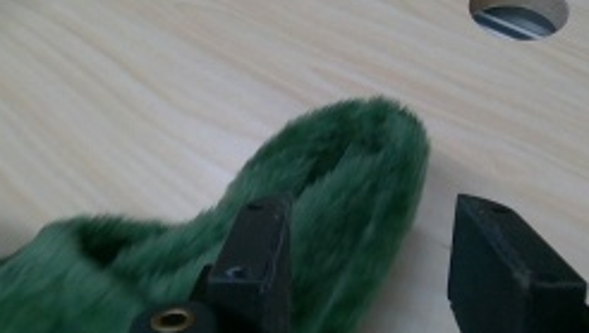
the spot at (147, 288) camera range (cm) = 16.6
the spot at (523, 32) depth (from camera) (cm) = 26.7
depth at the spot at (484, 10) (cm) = 28.2
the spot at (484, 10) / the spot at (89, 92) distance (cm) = 21.3
